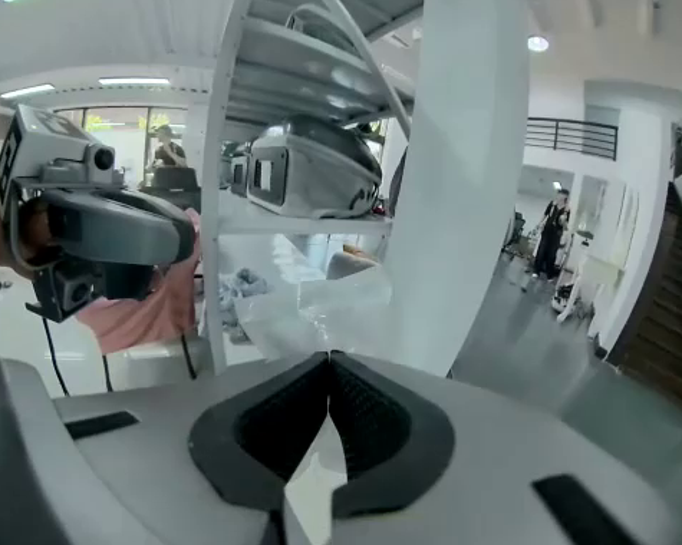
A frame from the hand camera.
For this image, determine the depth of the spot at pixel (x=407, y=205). 505mm.
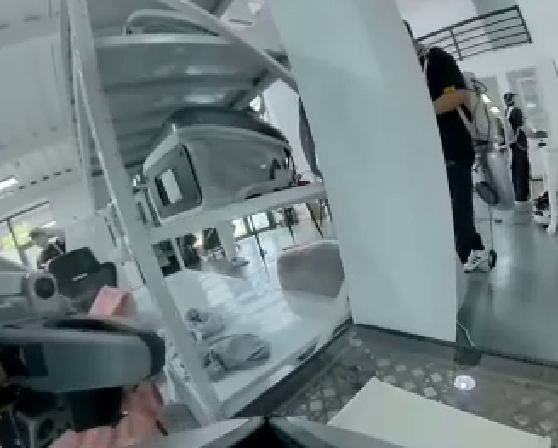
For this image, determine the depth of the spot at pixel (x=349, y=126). 540mm.
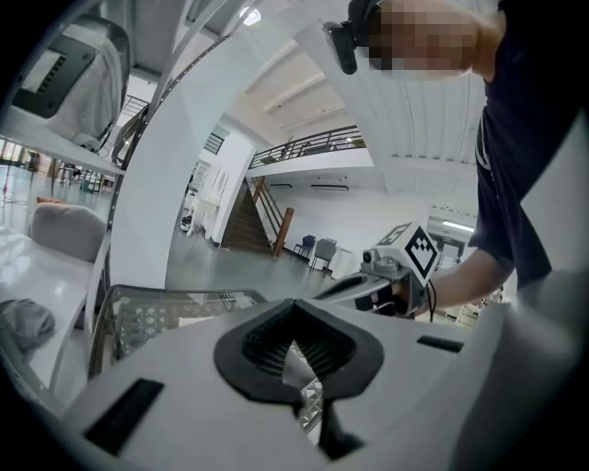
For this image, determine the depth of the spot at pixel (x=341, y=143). 2933mm.
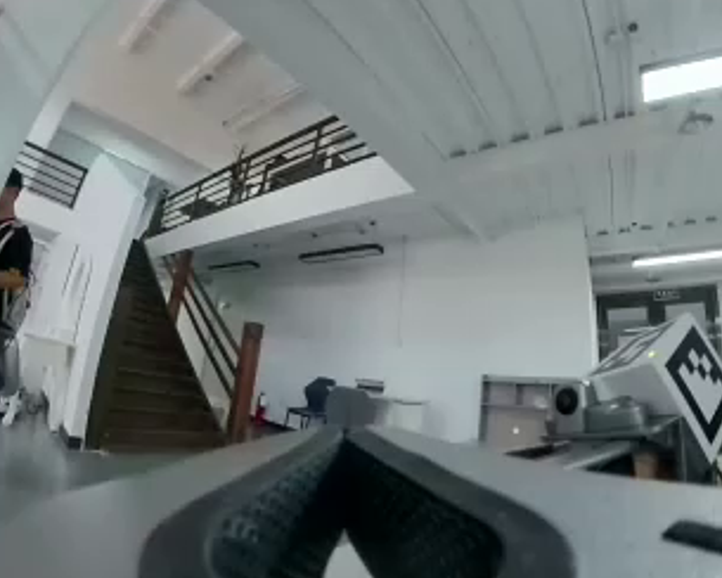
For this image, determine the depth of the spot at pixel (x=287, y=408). 4272mm.
